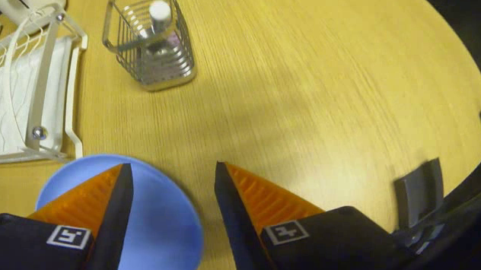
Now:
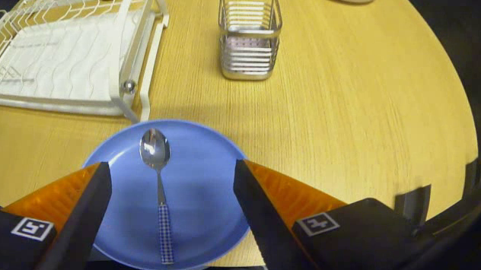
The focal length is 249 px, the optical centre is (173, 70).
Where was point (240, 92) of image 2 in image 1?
[167, 102]
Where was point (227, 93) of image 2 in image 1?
[153, 107]
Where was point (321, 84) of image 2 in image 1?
[260, 69]
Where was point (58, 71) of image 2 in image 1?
[3, 120]
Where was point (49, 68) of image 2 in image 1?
out of view
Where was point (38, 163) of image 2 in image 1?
hidden
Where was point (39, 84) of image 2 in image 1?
out of view
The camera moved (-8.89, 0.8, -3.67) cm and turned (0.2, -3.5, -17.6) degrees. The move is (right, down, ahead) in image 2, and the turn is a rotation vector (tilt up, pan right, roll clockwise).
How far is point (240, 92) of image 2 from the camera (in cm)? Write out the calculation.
In image 1: (167, 102)
Lens distortion: too large to triangulate
Depth by eye ≈ 31.0 cm
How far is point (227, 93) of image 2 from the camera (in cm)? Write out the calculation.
In image 1: (153, 107)
Lens distortion: too large to triangulate
Depth by eye ≈ 31.5 cm
